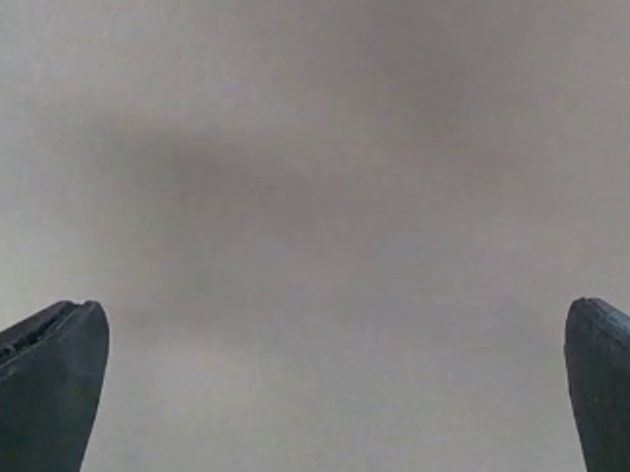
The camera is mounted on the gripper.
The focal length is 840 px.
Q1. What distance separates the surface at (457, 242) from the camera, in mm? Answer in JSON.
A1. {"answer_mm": 194}

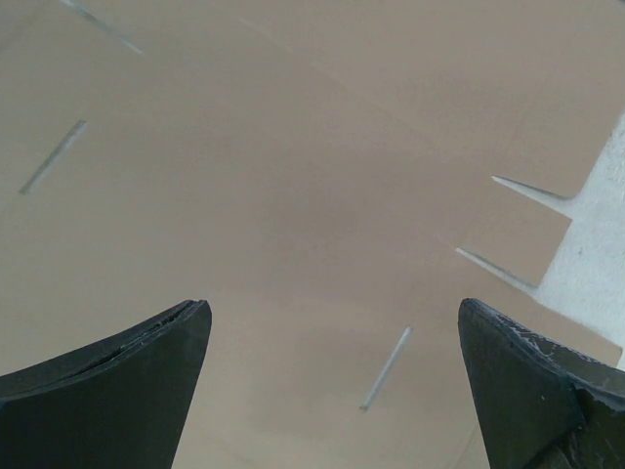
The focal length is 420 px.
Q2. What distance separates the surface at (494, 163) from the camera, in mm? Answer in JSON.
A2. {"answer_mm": 286}

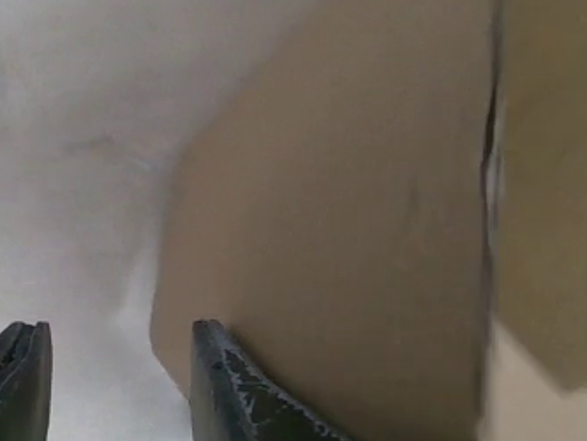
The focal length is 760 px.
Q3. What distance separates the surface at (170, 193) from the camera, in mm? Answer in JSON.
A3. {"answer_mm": 252}

